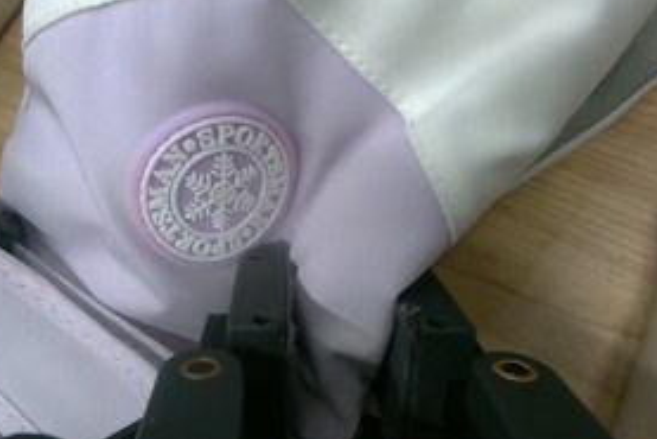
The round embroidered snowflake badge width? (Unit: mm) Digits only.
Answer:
26
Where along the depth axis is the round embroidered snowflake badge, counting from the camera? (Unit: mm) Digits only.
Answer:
83
